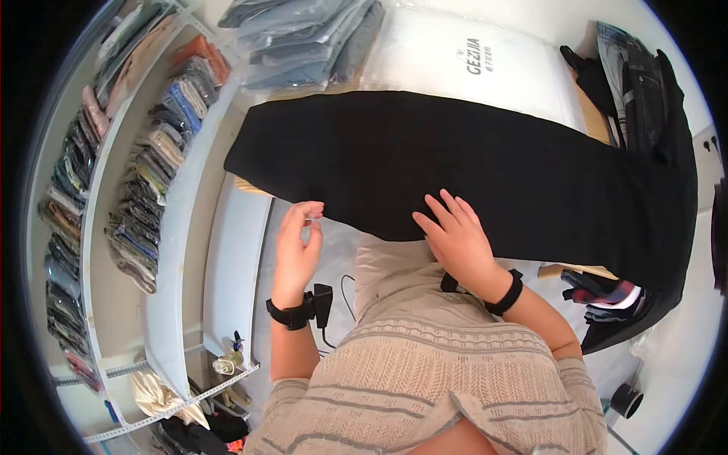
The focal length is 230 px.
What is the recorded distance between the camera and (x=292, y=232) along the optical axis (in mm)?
289

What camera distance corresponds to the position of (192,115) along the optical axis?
60.4cm

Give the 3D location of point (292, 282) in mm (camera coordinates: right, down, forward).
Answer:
(-113, 62, 294)

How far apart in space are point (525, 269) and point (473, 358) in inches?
37.63

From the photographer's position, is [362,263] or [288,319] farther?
[362,263]

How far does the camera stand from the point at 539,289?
0.973m

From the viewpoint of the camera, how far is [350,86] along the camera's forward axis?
0.383 meters

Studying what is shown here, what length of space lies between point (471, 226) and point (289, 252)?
0.825 ft

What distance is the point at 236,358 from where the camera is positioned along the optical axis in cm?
99.6

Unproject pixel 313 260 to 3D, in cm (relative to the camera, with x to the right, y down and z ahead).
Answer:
(-8.4, 3.2, 30.5)

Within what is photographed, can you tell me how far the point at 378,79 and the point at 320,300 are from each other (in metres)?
0.406

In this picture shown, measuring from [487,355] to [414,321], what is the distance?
0.088 metres

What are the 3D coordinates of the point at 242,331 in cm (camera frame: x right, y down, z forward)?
(-74.0, 52.6, 105.6)

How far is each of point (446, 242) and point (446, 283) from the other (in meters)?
0.147

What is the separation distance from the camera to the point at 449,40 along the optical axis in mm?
375

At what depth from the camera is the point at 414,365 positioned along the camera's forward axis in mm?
191

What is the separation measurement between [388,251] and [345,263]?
621mm

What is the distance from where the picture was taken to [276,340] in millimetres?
308

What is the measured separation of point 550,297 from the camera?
39.62 inches
